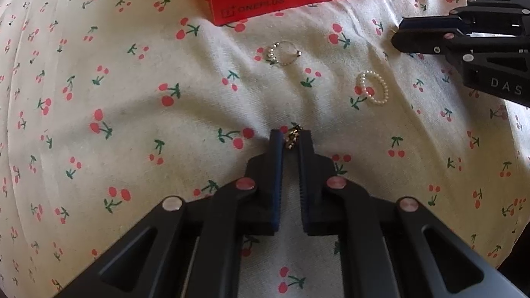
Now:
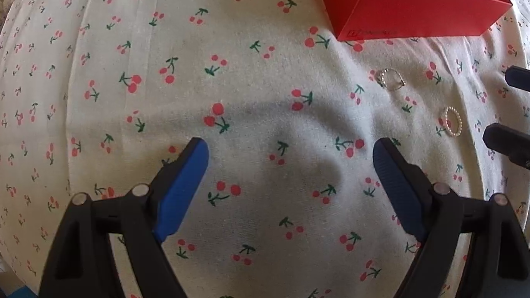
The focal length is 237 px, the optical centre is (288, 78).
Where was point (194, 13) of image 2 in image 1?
[87, 32]
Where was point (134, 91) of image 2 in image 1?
[47, 113]
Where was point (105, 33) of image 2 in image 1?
[28, 67]
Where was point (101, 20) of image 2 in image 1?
[26, 57]
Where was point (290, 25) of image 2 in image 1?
[163, 21]
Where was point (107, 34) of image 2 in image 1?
[30, 68]
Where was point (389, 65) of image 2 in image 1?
[279, 37]
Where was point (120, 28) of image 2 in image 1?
[38, 61]
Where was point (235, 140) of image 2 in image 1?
[118, 144]
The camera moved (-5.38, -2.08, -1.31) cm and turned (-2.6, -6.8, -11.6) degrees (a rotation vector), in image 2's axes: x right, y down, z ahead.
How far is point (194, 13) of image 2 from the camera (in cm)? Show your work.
In image 1: (87, 32)
Lens distortion: too large to triangulate
Depth ~ 14.6 cm
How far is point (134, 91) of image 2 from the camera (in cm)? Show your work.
In image 1: (47, 113)
Lens distortion: too large to triangulate
Depth ~ 12.4 cm
